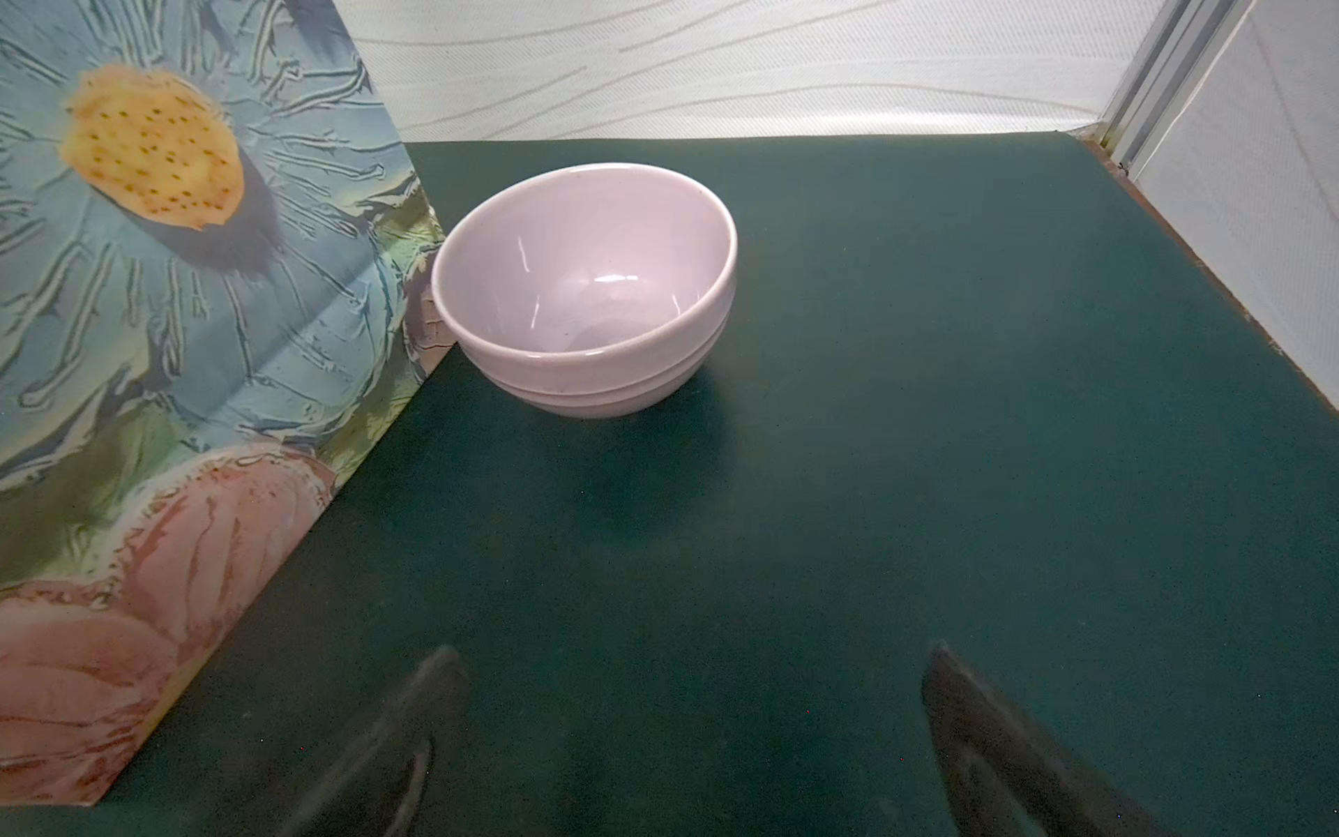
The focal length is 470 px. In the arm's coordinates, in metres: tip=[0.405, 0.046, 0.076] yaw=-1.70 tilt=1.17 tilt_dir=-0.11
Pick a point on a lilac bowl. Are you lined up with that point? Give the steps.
Lilac bowl: pixel (583, 274)
Spot straight below the gripper: (696, 731)
Error right in the picture ≈ -0.055 m
Error up in the picture ≈ 0.179 m
Picture right, in the arm's axes = (cos(yaw), sin(yaw)) = (cos(-1.70), sin(-1.70)) = (-0.129, -0.992)
Picture up, in the arm's axes = (-sin(yaw), cos(yaw)) = (0.992, -0.129)
Move = error right × picture right + error up × picture up = -0.055 × (-0.129, -0.992) + 0.179 × (0.992, -0.129) = (0.185, 0.031) m
Goal = tip + move = (0.405, 0.046) + (0.185, 0.031) = (0.590, 0.077) m
Length of the move = √(0.185² + 0.031²) = 0.188 m
Lined up (within 0.02 m)? 0.188 ≥ 0.02, so no
